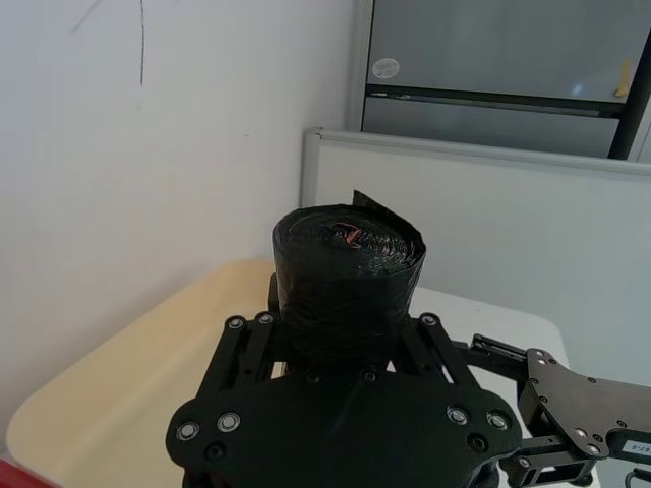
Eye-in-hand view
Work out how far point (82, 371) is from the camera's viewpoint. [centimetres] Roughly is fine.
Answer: 34 centimetres.
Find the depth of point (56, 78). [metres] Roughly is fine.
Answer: 0.34 metres.
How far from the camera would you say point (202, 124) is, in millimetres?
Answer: 524 millimetres.
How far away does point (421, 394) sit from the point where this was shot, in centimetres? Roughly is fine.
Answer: 11 centimetres.
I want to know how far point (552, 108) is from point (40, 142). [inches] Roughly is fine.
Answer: 39 inches.
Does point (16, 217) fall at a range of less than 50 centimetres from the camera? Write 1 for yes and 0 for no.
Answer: 1
